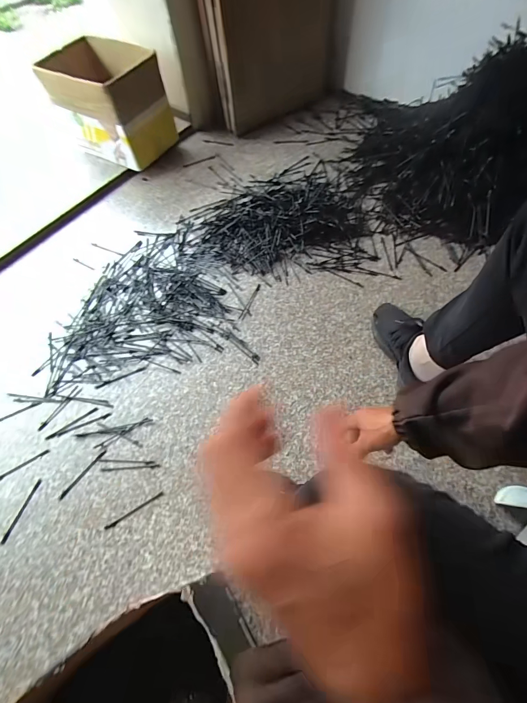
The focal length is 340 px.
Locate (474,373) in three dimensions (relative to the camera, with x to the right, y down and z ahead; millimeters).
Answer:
(239, 25, 382)

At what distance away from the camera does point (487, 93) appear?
0.78 metres

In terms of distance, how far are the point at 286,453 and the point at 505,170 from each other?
0.89 metres

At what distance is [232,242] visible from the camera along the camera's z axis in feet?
3.01

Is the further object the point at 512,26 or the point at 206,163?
the point at 206,163

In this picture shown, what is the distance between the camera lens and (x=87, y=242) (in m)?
0.95

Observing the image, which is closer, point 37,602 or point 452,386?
point 452,386

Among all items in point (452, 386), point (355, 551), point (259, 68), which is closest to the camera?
point (355, 551)

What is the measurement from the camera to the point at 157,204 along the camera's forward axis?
1.02m

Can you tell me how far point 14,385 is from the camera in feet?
2.48

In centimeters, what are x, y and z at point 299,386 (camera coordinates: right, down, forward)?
(7.7, 7.5, 72.6)

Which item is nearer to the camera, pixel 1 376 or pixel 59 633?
pixel 59 633

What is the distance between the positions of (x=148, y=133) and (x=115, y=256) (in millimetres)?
420

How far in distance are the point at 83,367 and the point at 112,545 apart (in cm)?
38.1

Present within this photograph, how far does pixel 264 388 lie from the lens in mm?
722

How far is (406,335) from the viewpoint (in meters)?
0.65

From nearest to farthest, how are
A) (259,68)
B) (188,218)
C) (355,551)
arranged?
(355,551), (188,218), (259,68)

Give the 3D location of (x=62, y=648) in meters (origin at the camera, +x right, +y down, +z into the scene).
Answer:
(-0.317, 0.468, 0.532)

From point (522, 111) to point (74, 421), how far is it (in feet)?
3.97

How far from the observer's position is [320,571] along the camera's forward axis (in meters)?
0.12

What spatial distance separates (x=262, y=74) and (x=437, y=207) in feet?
2.49

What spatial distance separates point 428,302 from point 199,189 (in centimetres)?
74.0

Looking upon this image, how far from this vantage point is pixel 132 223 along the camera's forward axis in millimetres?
997
